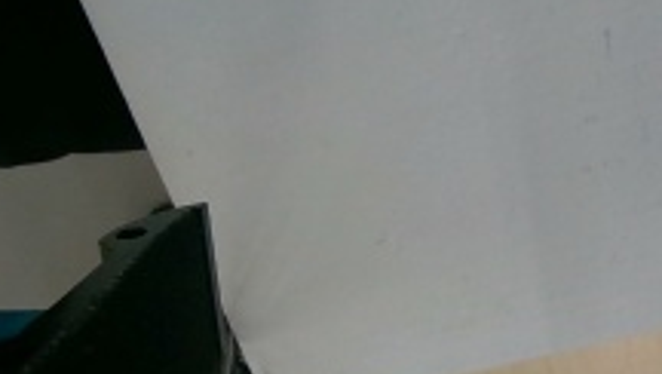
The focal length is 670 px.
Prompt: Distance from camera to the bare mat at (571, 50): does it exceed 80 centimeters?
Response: no

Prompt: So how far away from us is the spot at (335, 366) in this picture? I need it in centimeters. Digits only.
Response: 41.6

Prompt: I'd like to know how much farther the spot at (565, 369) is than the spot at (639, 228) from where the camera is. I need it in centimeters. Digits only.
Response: 7.4

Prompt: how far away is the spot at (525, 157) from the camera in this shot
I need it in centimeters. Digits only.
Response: 34.5

